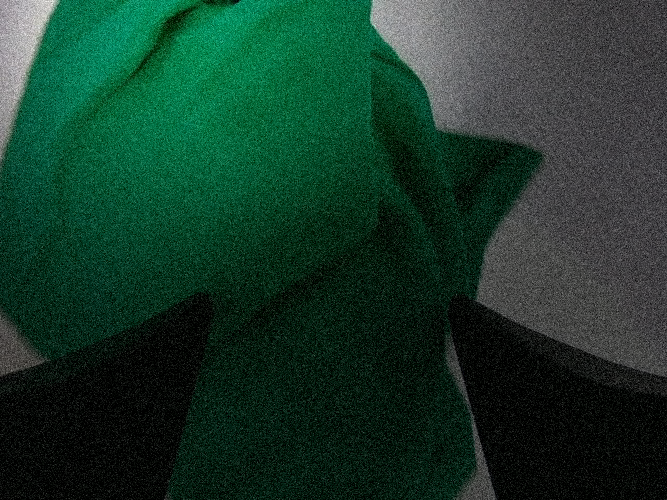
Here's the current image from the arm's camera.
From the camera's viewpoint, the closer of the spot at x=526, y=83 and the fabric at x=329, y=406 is the fabric at x=329, y=406.
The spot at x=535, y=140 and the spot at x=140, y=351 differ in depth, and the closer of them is the spot at x=140, y=351.
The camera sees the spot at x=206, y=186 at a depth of 13.6 cm.
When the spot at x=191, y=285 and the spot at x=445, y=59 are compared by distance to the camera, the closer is the spot at x=191, y=285.
